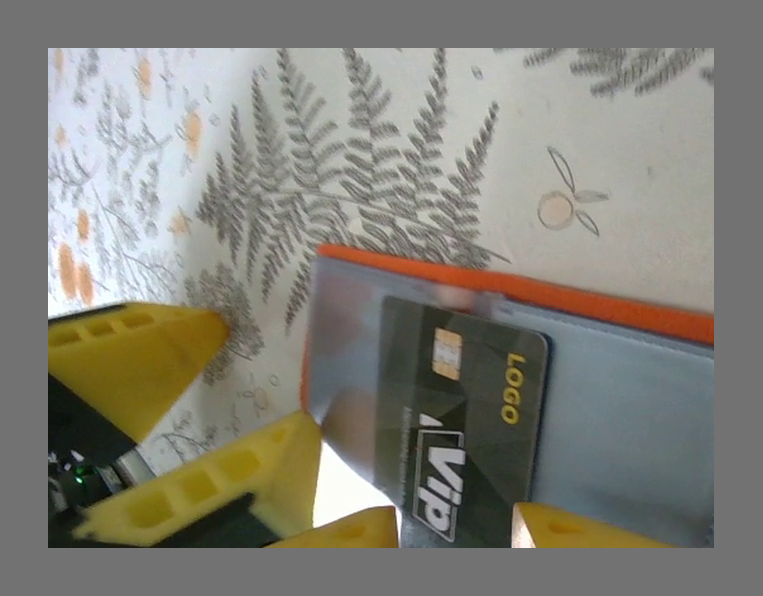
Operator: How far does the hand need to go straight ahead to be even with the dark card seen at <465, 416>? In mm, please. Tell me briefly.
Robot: The dark card seen at <465, 416> is 37 millimetres ahead.
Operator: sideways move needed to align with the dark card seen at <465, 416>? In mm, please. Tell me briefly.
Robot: Should be 3 millimetres to the right.
